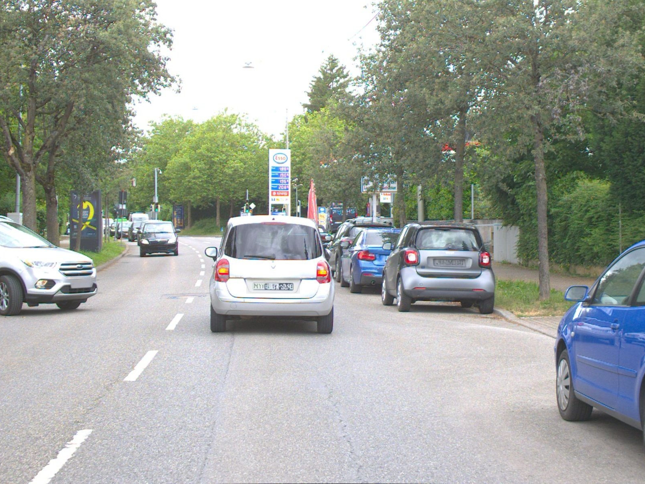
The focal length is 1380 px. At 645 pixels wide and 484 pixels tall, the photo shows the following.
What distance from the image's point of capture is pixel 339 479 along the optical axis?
8128mm

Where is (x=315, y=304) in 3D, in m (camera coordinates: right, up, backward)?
(-0.09, -0.79, -17.49)

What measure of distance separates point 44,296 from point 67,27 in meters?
22.3

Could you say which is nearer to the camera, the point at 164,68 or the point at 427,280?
the point at 427,280

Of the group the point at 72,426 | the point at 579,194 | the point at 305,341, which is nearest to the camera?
the point at 72,426

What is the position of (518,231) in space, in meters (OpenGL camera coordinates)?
(6.25, 0.34, -44.14)

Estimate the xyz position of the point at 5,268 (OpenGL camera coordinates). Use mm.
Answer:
(-5412, -448, -23605)

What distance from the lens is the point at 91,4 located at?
39.6 m

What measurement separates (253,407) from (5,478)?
3075mm

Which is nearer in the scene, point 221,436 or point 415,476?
point 415,476

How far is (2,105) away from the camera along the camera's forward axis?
40.4 meters

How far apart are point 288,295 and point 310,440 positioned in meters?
8.07

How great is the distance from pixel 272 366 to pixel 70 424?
396 cm

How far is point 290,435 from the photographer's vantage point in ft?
31.6

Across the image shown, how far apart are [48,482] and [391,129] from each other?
112ft

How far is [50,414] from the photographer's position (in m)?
10.9

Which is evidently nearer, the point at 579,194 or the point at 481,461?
the point at 481,461

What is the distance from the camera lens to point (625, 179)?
98.9 feet

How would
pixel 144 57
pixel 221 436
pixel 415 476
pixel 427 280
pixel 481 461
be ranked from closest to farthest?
pixel 415 476 → pixel 481 461 → pixel 221 436 → pixel 427 280 → pixel 144 57

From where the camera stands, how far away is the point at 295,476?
805cm

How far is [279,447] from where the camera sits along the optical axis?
29.8 feet

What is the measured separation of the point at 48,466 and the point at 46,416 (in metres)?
2.35

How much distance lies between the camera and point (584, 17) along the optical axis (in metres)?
25.7
